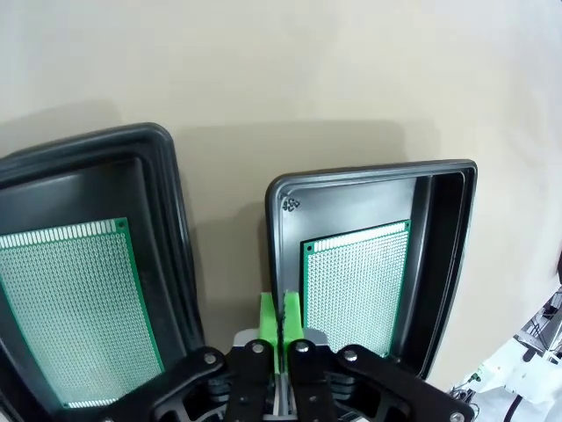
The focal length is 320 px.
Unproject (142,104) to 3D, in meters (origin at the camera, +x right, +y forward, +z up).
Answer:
(-0.062, 0.127, 0.050)

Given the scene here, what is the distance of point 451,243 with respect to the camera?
0.553 ft

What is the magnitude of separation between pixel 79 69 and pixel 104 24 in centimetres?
2.4

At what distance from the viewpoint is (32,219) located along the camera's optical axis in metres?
0.116

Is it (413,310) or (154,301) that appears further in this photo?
(413,310)

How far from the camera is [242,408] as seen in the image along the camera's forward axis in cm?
7.7

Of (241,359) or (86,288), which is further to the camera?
(86,288)

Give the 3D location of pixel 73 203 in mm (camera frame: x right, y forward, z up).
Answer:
(-95, 123, 5)

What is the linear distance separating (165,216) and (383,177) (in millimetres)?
93

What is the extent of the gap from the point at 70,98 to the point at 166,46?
4.9 centimetres

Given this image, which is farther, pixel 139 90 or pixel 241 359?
pixel 139 90

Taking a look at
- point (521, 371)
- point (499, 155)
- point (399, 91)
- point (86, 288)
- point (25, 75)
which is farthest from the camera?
point (521, 371)

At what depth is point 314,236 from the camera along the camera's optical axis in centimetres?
15.7

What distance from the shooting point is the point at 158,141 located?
0.351ft

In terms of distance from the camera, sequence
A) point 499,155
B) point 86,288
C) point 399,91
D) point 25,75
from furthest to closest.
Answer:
point 499,155 > point 399,91 > point 86,288 > point 25,75

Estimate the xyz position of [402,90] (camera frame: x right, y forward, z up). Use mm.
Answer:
(78, 182, 80)

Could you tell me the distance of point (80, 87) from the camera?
11.3cm

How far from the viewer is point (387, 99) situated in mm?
179

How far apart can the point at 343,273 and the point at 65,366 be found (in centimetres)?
17.3

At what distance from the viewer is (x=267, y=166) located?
16.0 cm

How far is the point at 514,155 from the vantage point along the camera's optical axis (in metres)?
0.264

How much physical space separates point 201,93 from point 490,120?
9.63 inches

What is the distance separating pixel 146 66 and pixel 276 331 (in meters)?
0.128
